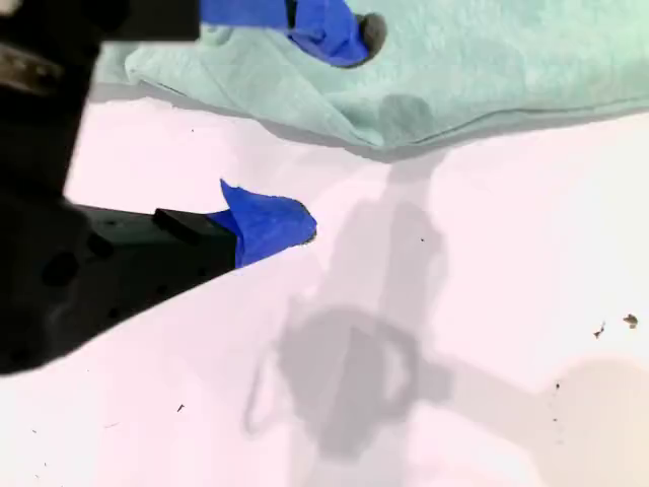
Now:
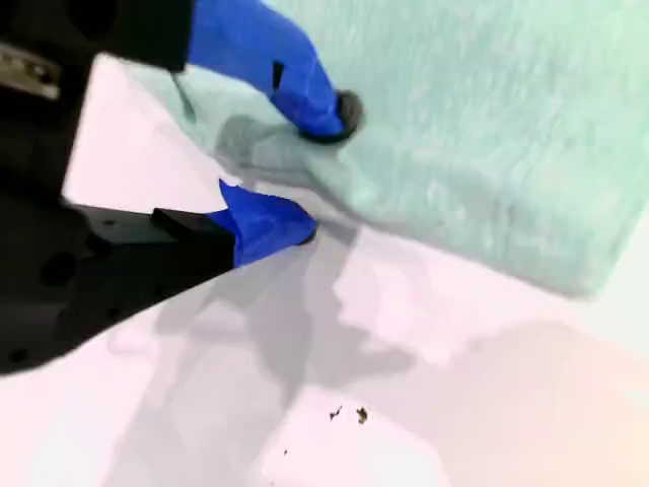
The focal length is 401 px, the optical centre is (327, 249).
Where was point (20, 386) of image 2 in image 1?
out of view
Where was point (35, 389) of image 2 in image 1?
out of view
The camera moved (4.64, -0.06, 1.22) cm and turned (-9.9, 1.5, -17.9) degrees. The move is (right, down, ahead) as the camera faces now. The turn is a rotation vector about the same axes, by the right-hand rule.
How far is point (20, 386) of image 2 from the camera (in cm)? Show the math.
Same point in image 1: out of view, so can't triangulate
Depth ≈ 17.5 cm
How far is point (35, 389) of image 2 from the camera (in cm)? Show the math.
Same point in image 1: out of view, so can't triangulate
Depth ≈ 17.0 cm
